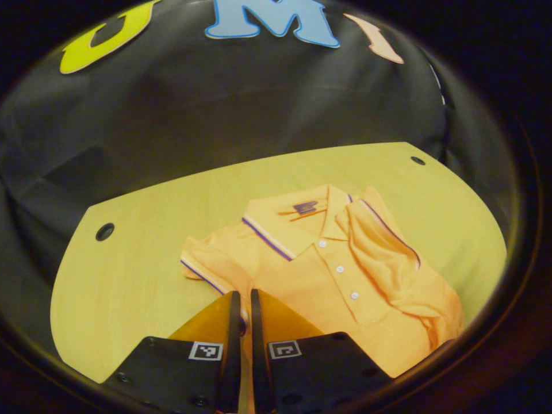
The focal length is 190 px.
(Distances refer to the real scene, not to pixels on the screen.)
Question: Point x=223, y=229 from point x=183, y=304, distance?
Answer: About 5.3 inches.

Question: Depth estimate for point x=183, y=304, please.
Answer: About 6.7 inches.

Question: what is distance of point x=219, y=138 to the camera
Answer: About 15.2 inches.

